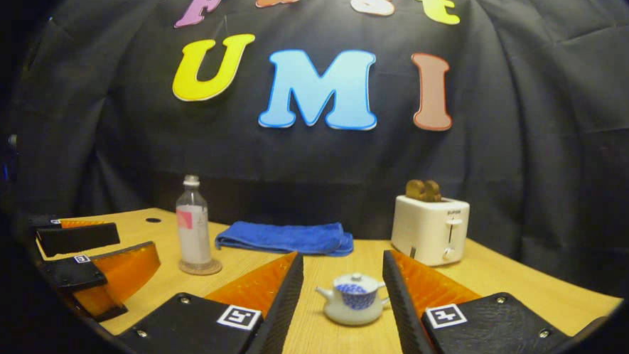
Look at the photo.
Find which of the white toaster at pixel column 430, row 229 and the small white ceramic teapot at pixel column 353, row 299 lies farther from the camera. the white toaster
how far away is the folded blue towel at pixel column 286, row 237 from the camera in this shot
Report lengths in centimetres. about 58.5 centimetres
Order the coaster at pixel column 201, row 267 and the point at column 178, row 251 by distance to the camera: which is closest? the coaster at pixel column 201, row 267
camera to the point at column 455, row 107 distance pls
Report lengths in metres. about 0.639 metres
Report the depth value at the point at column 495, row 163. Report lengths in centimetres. about 58.4 centimetres
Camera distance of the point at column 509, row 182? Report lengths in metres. about 0.544 metres
